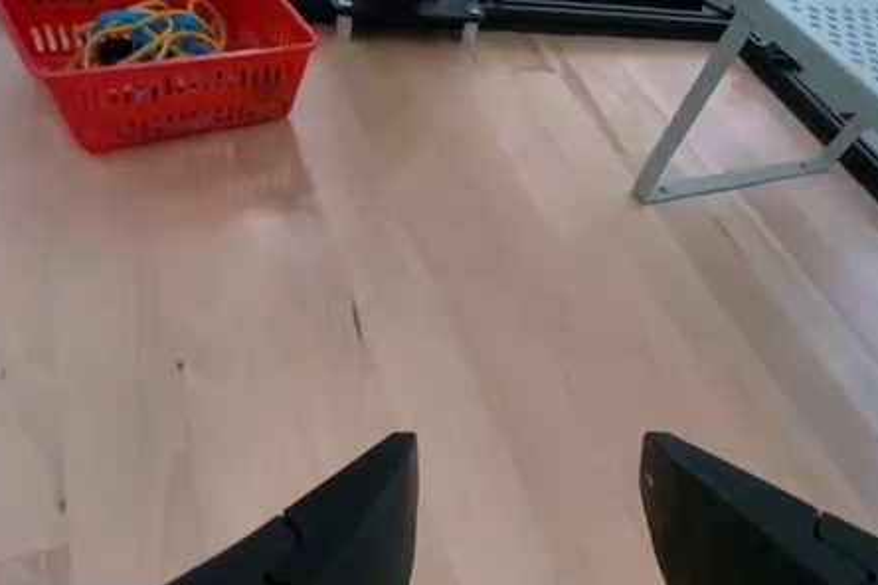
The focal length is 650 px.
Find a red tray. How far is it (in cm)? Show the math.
Pixel: (165, 97)
Endpoints: (38, 76), (301, 76)
Size in pixels = 301 - 38 = 263 px
Physical size ~ 13.8 cm
Distance from the camera = focal length * physical size / size in pixels = 650 * 13.8 / 263 = 34.1 cm
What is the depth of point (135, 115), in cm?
35.4
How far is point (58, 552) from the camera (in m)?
0.242
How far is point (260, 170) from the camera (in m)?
0.386
